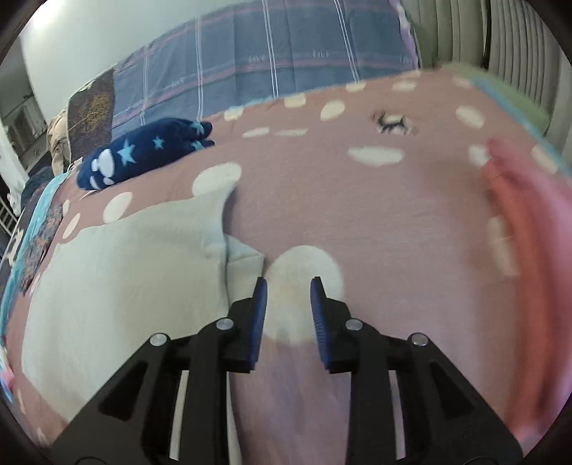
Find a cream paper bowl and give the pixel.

I don't see a cream paper bowl.

in the picture how much farther away point x=224, y=224 is than point x=473, y=227
Use metres.

Looks like 0.074 meters.

Depth-wise, point x=384, y=121 or point x=429, y=266: which comes first?

Point x=429, y=266, by the look of it.

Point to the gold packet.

I can't tell, because I don't see any gold packet.

